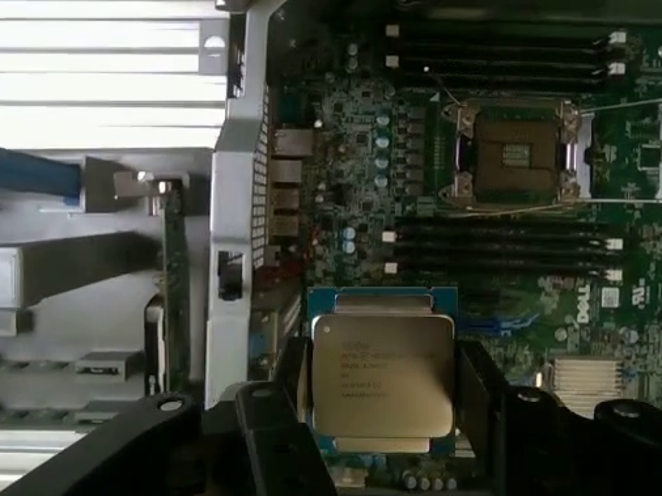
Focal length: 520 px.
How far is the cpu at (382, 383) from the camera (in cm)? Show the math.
True size ~ 4.5 cm
Opposite edges: (382, 287), (382, 452)
Apparent size = 452 - 287 = 165 px
Distance = focal length * true size / apparent size = 520 * 4.5 / 165 = 14.2 cm
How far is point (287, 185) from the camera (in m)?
0.337
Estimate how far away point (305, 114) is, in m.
0.357
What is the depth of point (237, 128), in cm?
21.7
